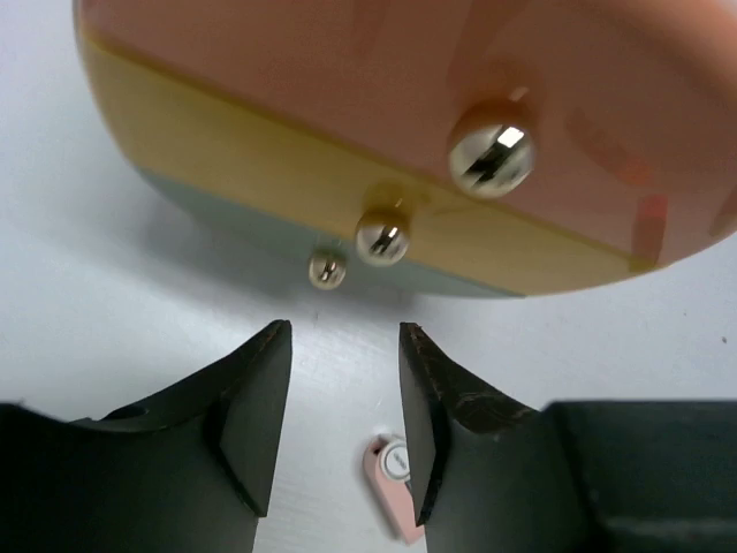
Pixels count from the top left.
In 3D, how far are the fingertips from the pink-and-white clip at [392, 484]? Tell me briefly. Answer: The distance separating the pink-and-white clip at [392, 484] from the fingertips is 17.7 cm.
